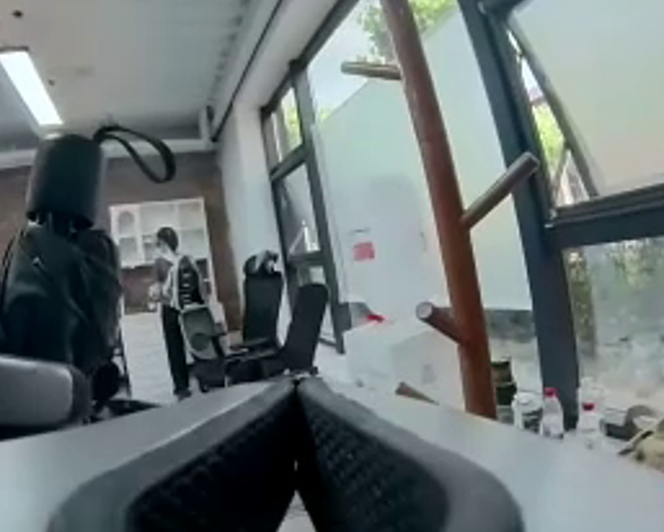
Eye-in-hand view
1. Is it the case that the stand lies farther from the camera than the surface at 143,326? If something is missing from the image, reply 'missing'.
No.
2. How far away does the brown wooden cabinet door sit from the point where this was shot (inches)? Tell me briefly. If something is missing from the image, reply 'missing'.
missing
